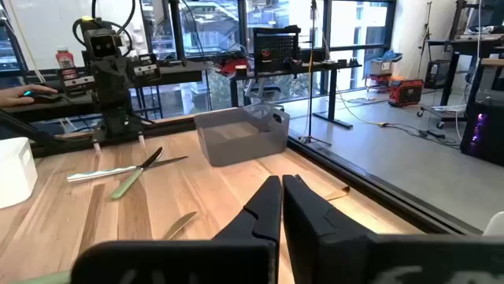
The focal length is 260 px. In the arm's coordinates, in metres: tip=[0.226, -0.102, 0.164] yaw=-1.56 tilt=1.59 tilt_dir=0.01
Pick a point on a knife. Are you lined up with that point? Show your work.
Knife: pixel (124, 185)
Going straight down, the gripper lands: below the image
Gap right in the image ≈ -0.262 m
Gap up in the image ≈ 0.318 m
Image right, in the arm's axes = (cos(yaw), sin(yaw)) = (cos(-1.56), sin(-1.56)) = (0.011, -1.000)
Image up, in the arm's axes = (-sin(yaw), cos(yaw)) = (1.000, 0.011)
Move = gap right × image right + gap up × image up = -0.262 × (0.011, -1.000) + 0.318 × (1.000, 0.011) = (0.315, 0.265) m
New position = tip + move = (0.226, -0.102) + (0.315, 0.265) = (0.541, 0.163) m
Distance to move = √(0.315² + 0.265²) = 0.412 m
Lined up (within 0.02 m)? 0.412 ≥ 0.02, so no
